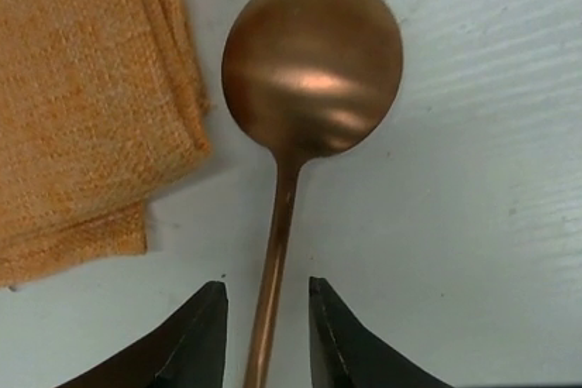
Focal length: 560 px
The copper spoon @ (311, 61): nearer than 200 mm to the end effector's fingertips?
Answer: Yes
